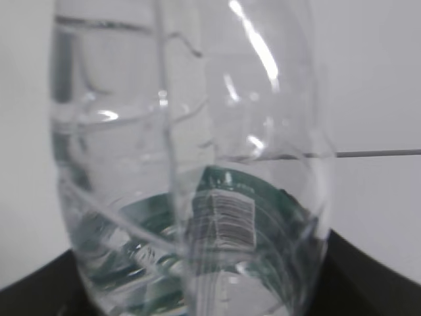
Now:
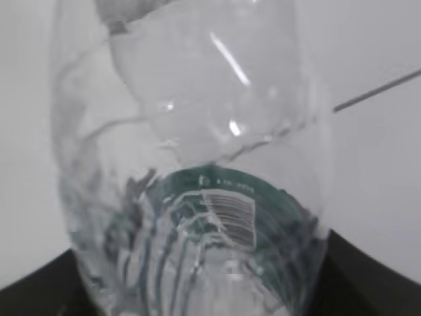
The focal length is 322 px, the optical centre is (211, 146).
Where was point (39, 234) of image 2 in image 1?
[7, 169]
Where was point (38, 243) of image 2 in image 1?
[3, 177]
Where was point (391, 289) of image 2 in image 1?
on the gripper
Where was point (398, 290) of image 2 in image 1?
on the gripper
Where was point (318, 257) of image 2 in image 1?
on the gripper
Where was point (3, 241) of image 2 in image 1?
out of view
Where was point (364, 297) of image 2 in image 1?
on the gripper
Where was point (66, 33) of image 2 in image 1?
out of view
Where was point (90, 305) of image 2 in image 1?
on the gripper
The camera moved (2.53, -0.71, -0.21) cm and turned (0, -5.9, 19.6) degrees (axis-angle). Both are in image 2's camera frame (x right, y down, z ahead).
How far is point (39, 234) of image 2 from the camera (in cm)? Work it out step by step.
Same point in image 1: (7, 169)
Lens distortion: small
With the camera's turn undone = (7, 169) rotated by (0, 5.9, -19.6) degrees = (68, 226)
Disparity in x = 68 - 39 = 29 px
Pixels from centre = 68 - 211 = -143 px
Depth = (focal length * move right - pixels from centre * move ahead) / disparity = (322 * 2.53 - (-143) * (-0.21)) / 29 = (814.66 - 30.03) / 29 = 784.63 / 29 = 27.1 cm
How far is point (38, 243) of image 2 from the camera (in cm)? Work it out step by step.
Same point in image 1: (3, 177)
Lens distortion: small
With the camera's turn undone = (3, 177) rotated by (0, 5.9, -19.6) degrees = (67, 234)
Disparity in x = 67 - 38 = 29 px
Pixels from centre = 67 - 211 = -144 px
Depth = (focal length * move right - pixels from centre * move ahead) / disparity = (322 * 2.53 - (-144) * (-0.21)) / 29 = (814.66 - 30.24) / 29 = 784.42 / 29 = 27.0 cm
